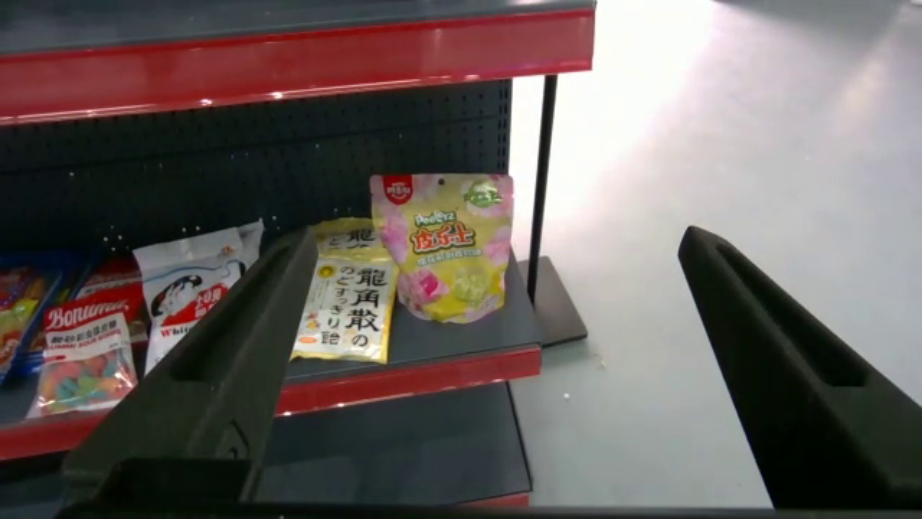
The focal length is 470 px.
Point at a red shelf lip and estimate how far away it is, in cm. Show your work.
Location: (62, 85)
Edges: (294, 33), (299, 96)
Apparent size = √((299 - 294)² + (96 - 33)²) = 63 px
Actual size ≈ 3.8 cm
Depth = focal length × actual size / apparent size = 470 × 3.8 / 63 = 28.3 cm
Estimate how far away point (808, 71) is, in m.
2.034
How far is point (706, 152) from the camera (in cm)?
171.3
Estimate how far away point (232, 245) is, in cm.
69.7
